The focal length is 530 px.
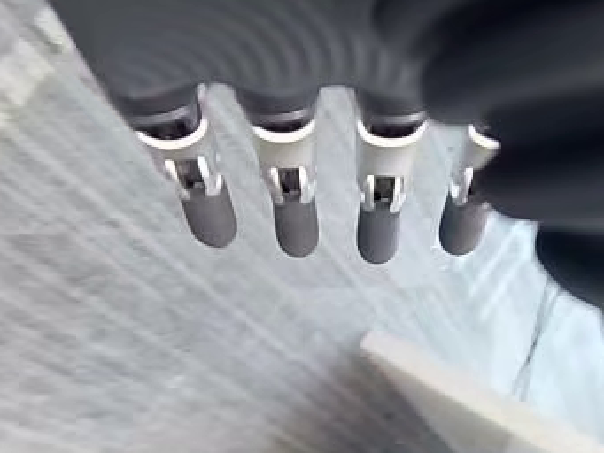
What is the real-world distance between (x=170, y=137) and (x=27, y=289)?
0.638m

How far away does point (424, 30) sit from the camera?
0.069m

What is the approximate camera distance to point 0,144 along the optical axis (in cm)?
63.6

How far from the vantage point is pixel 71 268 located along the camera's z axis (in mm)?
713

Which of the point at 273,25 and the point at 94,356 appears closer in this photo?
the point at 273,25

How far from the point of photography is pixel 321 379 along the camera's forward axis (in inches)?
42.30

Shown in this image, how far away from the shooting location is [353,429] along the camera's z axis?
3.933 feet

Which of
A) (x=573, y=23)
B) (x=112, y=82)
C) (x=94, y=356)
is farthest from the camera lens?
(x=94, y=356)

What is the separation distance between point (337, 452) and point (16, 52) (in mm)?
964

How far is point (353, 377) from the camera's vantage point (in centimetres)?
113.8

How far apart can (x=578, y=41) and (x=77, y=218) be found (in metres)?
0.715

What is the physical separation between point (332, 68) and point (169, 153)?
5.8cm

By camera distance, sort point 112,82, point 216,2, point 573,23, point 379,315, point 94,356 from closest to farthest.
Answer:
point 573,23, point 216,2, point 112,82, point 94,356, point 379,315

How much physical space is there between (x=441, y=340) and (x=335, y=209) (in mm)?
567

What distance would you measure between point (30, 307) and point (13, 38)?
0.297 m

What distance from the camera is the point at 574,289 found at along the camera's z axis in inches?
2.99

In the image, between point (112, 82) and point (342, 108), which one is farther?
point (342, 108)

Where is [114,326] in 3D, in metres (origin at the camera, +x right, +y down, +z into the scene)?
(-0.255, 0.140, 0.767)

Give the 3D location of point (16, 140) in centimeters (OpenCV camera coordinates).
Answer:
(-30.0, -8.6, 64.4)

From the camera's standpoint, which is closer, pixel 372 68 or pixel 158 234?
pixel 372 68

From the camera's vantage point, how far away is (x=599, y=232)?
0.215 ft

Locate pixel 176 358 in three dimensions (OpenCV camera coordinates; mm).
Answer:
(-193, 206, 845)

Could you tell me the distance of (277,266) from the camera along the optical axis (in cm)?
91.6
